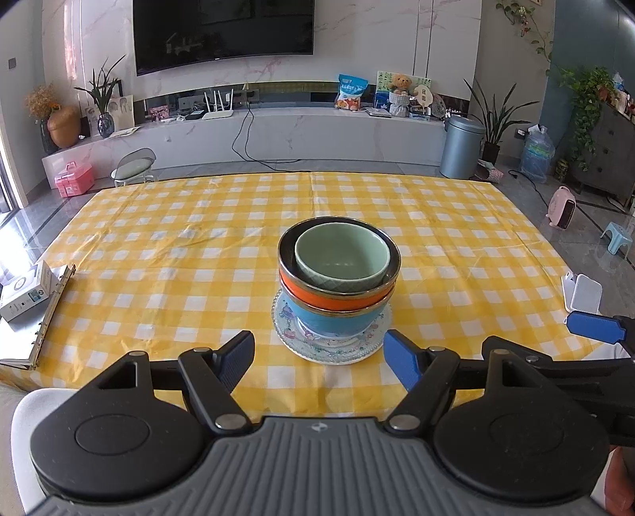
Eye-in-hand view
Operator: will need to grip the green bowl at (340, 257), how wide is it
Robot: 9.7 cm.
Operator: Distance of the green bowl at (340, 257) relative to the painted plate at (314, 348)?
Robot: 10.6 cm.
